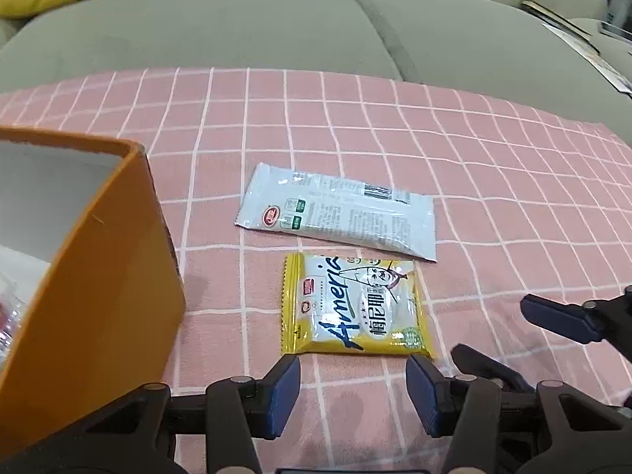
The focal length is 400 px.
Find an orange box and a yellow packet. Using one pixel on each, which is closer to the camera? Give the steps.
Orange box: at (119, 321), depth ≈ 13.2 cm
Yellow packet: at (343, 305), depth ≈ 22.1 cm
Comparison: 13.2 < 22.1
Closer: orange box
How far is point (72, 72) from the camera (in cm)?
34.8
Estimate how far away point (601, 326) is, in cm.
17.0
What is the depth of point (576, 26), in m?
0.83
